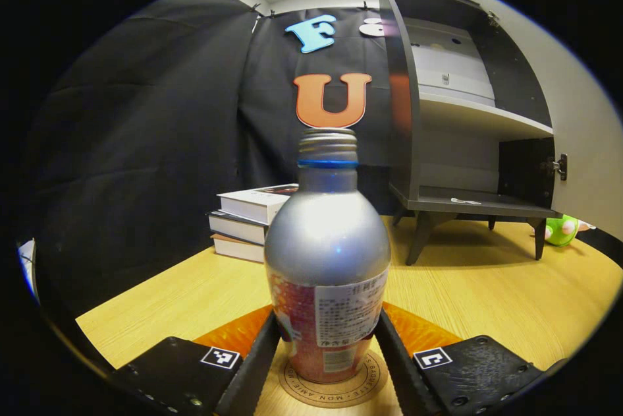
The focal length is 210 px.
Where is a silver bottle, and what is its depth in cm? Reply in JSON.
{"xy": [328, 256], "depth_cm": 7.6}
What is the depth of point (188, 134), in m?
0.548
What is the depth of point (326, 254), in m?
0.076
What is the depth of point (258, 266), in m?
0.338
